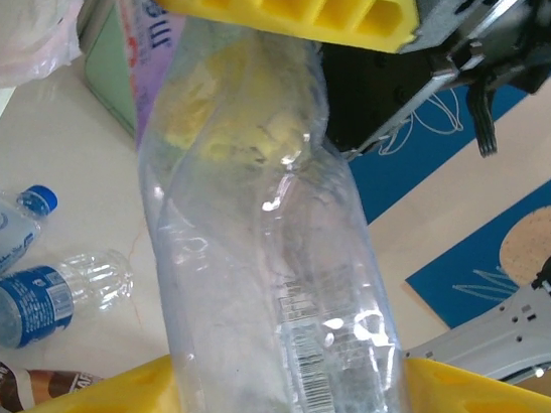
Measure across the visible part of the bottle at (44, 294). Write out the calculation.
Actual size ~ 5.8 cm
Opposite edges: (36, 267), (56, 329)
Apparent size = sqrt((56 - 36)**2 + (329 - 267)**2) = 65 px
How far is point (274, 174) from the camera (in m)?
0.084
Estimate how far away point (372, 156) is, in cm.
68.0
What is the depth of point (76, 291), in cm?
36.1
